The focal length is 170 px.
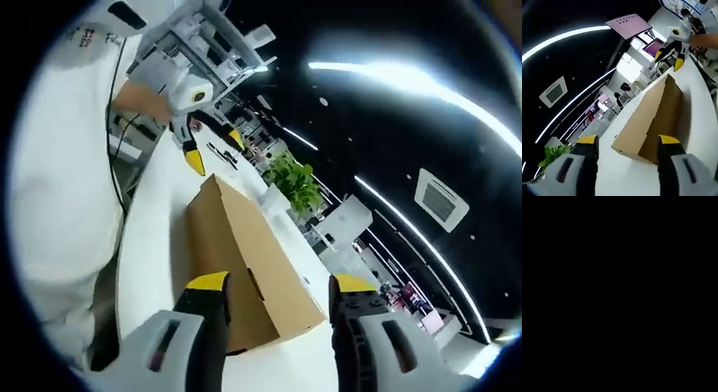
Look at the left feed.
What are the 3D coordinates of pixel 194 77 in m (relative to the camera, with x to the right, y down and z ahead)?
(-0.140, -0.214, 0.223)

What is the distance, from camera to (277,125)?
18.245 ft

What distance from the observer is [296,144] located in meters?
5.600

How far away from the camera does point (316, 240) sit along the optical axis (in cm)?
433.0

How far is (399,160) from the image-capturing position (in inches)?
87.07

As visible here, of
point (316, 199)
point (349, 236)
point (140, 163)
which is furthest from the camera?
point (349, 236)

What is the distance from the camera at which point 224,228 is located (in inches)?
8.88

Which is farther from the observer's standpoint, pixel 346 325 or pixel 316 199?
pixel 316 199

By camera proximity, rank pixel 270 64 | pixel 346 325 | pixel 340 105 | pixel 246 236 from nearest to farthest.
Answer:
pixel 346 325
pixel 246 236
pixel 340 105
pixel 270 64

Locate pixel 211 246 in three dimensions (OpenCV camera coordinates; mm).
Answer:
(-90, 69, 228)

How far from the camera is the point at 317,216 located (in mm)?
5425

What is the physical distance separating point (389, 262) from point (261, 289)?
626.0cm

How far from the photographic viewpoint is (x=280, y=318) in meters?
0.142

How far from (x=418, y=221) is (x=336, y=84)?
313.7cm

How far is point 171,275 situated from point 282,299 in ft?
0.479

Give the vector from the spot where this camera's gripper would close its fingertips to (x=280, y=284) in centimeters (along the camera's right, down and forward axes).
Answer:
(-0.3, 5.6, 7.8)

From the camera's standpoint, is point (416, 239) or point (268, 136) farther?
point (268, 136)

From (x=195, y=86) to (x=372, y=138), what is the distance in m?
3.100

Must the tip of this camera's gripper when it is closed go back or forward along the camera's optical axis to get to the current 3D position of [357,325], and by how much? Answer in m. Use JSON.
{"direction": "back", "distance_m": 0.075}

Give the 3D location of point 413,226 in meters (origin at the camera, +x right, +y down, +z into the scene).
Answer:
(3.103, 0.597, 2.855)

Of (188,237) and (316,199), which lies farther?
(316,199)

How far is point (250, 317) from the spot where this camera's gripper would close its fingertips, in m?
0.075

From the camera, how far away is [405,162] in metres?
2.118

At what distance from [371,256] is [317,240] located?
2486 mm

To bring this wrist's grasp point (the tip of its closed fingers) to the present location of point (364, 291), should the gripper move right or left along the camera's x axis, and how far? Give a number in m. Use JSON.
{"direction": "right", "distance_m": 0.039}

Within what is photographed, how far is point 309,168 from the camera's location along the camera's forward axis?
85.1 cm

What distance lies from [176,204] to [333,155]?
4.773 meters
